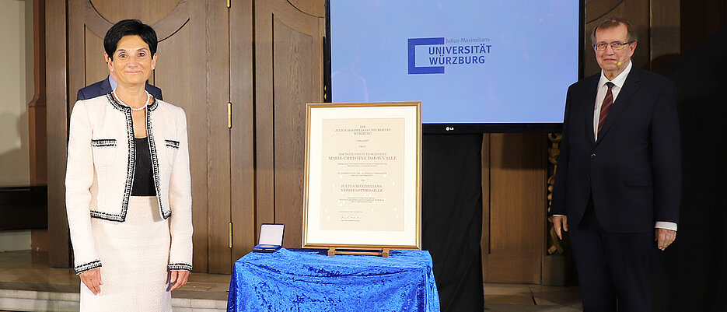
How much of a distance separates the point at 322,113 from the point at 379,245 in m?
0.41

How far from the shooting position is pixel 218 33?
3980mm

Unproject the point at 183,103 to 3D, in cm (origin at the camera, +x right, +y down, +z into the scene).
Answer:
(-124, -36, 404)

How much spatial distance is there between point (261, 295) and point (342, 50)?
5.92ft

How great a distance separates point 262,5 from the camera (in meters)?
3.93

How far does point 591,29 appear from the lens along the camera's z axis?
11.6 ft

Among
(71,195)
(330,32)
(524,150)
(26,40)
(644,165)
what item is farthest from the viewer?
(26,40)

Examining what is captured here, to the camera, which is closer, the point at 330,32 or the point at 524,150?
the point at 330,32

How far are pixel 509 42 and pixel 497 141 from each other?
0.90 meters

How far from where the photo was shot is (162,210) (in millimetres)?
1742

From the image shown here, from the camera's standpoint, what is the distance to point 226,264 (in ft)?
13.2

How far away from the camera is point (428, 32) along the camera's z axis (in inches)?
120

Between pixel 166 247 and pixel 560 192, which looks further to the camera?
pixel 560 192

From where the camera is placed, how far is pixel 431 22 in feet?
10.0

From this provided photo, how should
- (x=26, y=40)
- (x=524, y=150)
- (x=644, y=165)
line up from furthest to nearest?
1. (x=26, y=40)
2. (x=524, y=150)
3. (x=644, y=165)

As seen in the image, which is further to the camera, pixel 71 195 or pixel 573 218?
pixel 573 218

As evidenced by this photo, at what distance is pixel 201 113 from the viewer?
4.02 m

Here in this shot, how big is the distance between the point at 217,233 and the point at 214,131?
27.6 inches

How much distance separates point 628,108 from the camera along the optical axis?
2295mm

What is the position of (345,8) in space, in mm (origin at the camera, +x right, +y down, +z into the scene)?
(-94, -779, 3090)

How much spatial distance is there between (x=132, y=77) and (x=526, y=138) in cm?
263

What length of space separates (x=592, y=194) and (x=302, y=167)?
203 centimetres

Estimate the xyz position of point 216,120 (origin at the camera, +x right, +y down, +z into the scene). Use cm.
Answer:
(-100, -24, 400)
